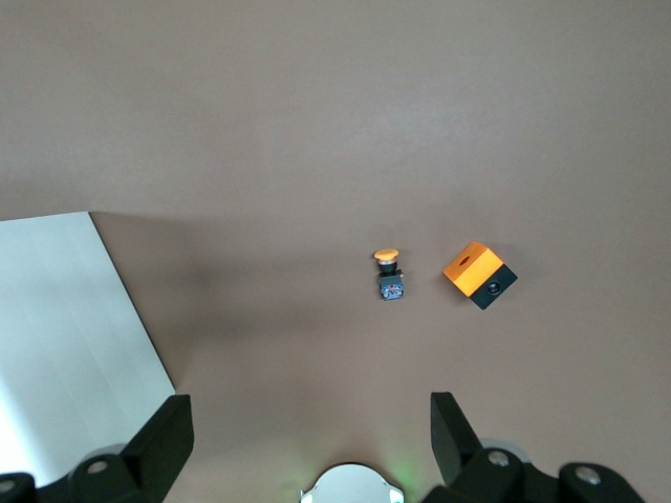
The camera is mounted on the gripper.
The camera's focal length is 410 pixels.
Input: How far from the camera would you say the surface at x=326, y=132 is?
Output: 0.629 metres
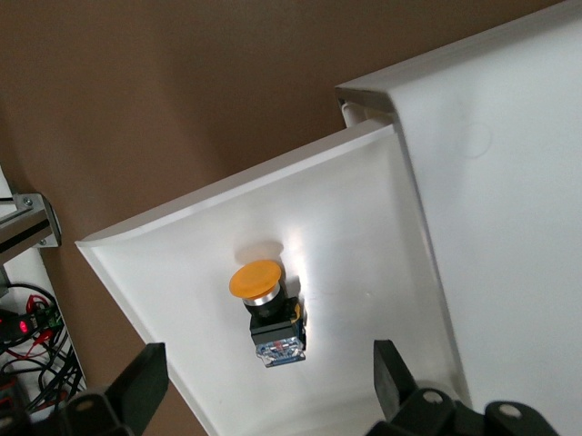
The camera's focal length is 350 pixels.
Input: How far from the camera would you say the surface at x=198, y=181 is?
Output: 0.459 metres
